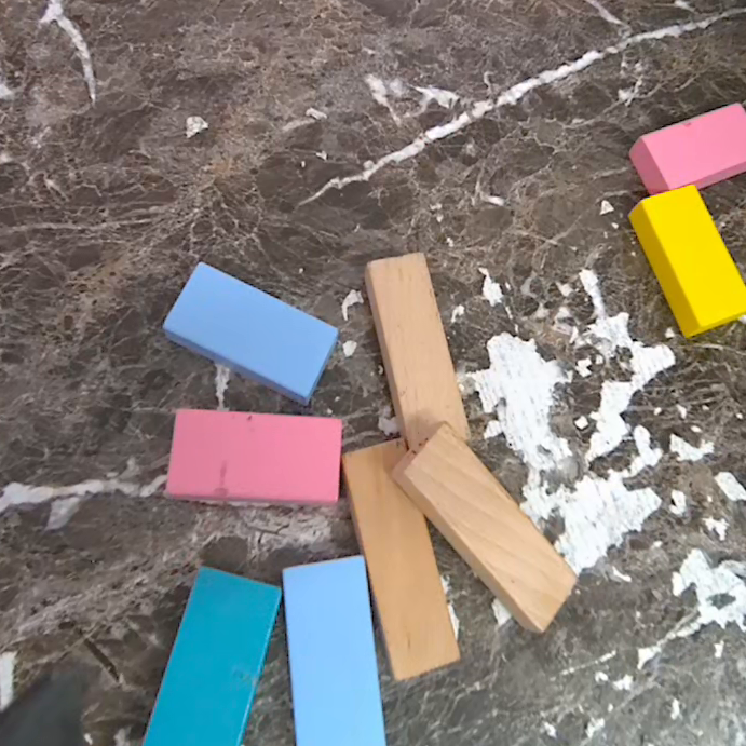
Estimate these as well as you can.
the light blue brick at (228, 322) length estimate (inches): 2.4
the light blue brick at (228, 322) depth (from camera) (inches): 10.9
